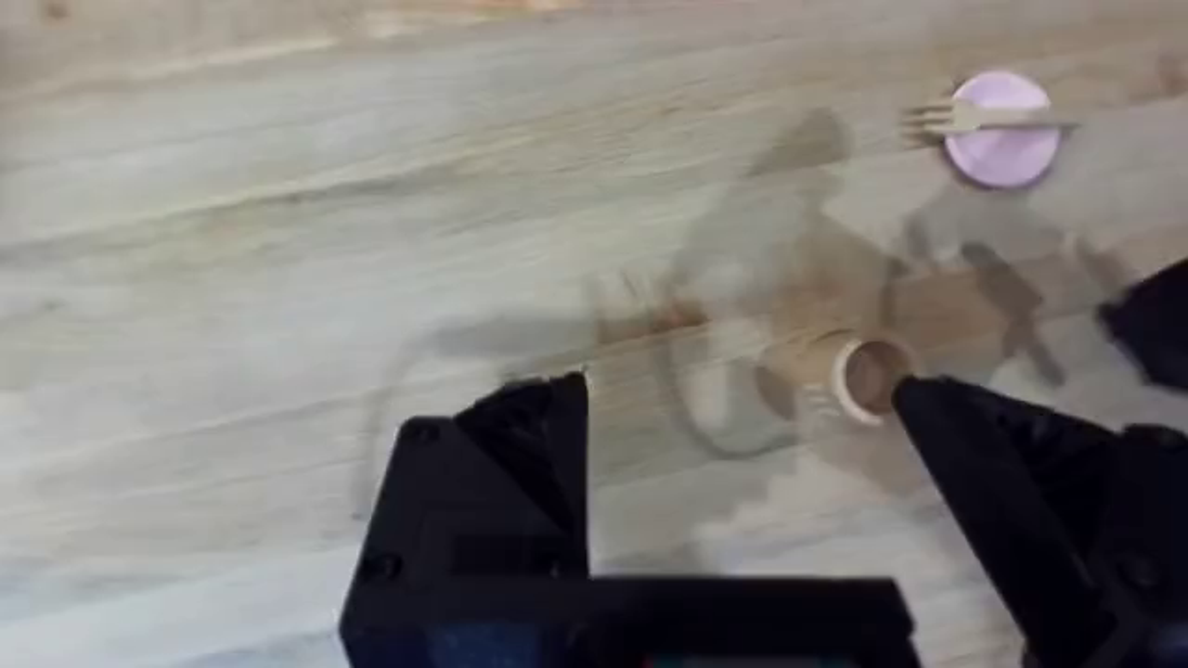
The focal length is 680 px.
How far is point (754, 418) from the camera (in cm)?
44.7
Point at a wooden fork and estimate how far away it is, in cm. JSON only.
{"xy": [947, 117], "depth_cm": 45.1}
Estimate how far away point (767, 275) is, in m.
0.454
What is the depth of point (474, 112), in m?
0.452
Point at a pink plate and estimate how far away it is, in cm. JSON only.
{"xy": [1005, 158], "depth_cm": 46.0}
